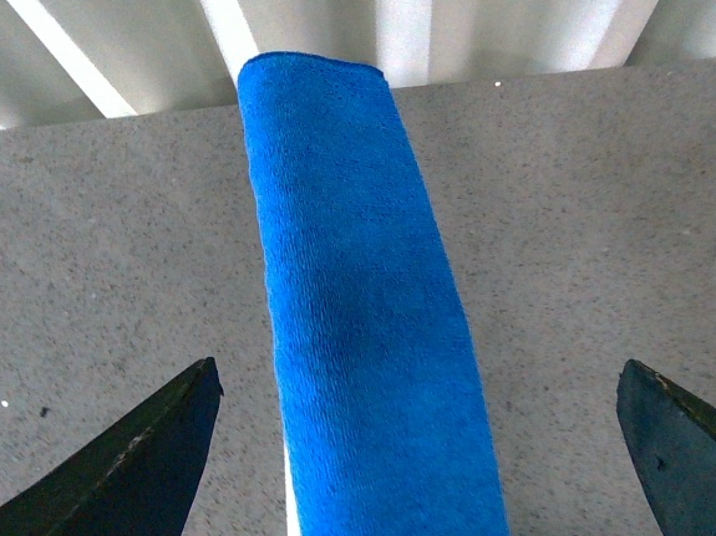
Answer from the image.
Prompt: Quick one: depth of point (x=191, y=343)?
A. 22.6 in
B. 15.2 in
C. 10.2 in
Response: B.

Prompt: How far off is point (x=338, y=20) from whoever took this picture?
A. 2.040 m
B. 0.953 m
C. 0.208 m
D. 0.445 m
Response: D.

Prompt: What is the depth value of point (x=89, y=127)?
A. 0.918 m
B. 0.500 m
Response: B.

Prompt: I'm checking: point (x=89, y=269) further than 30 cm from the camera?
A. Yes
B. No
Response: A.

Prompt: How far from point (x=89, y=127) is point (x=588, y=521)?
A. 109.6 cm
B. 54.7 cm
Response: B.

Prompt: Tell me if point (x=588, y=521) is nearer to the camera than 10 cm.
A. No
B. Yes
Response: A.

